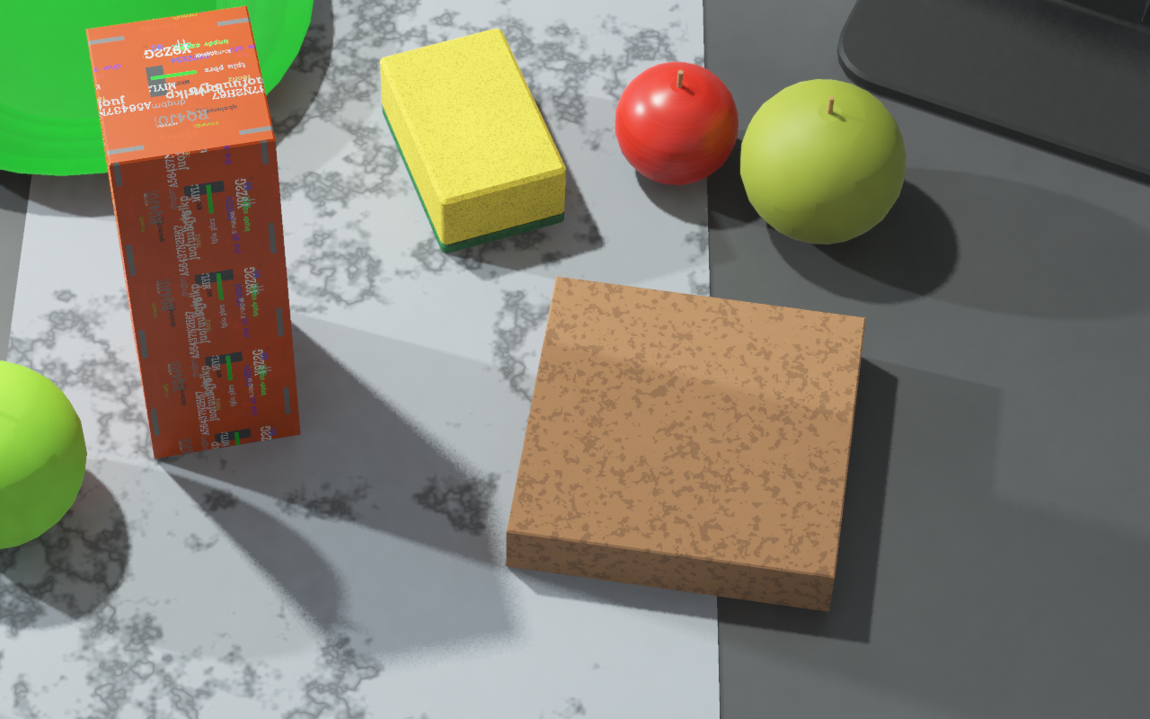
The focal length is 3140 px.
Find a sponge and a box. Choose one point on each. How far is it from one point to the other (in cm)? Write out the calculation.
Sponge: at (473, 140), depth ≈ 149.3 cm
Box: at (688, 444), depth ≈ 140.7 cm
Difference across the image ≈ 17.3 cm
Depth difference = 149.3 - 140.7 = 8.6 cm
Distance = sqrt(difference across the image^2 + depth difference^2) = sqrt(17.3^2 + 8.6^2) = 19.3 cm
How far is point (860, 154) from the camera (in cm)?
146.2
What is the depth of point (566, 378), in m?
1.427
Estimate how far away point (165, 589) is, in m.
1.392
